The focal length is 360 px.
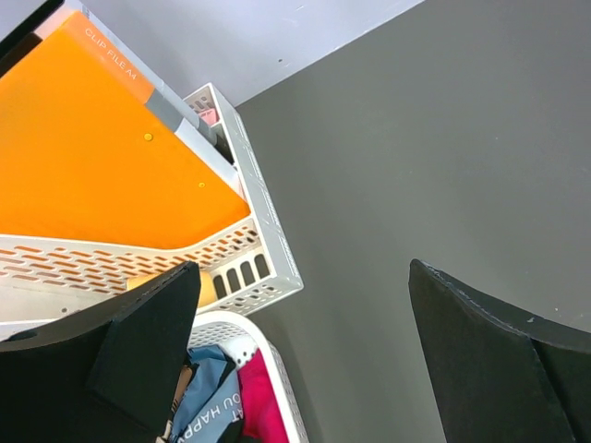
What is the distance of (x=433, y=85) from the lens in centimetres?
50.7

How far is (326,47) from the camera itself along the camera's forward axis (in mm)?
581

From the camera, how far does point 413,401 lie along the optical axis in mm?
390

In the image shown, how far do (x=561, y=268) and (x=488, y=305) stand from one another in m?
0.371

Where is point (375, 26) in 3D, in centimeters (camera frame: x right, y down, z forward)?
(12.0, -31.4, 57.4)

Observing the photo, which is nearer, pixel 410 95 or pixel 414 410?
pixel 414 410

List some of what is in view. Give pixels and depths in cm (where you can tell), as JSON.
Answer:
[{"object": "orange folder", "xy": [102, 149], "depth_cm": 36.2}, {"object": "lattice tray", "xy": [269, 268]}, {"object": "blue lettered t-shirt", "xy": [208, 401], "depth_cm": 41.6}]

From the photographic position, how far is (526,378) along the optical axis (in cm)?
6.9

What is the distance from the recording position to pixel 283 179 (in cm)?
54.4

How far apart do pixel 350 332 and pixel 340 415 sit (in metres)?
0.093

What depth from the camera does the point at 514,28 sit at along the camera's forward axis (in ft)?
1.612

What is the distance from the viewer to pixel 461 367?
99mm

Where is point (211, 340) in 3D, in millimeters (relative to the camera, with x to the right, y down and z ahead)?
(-116, 153, 466)

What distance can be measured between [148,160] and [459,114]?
0.396 meters

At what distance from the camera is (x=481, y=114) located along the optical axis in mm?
468

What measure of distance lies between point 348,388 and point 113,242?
0.334 metres

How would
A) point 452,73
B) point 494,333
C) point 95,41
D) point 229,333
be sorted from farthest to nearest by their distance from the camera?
point 452,73 > point 229,333 > point 95,41 > point 494,333

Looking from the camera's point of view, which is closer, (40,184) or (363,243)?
(40,184)
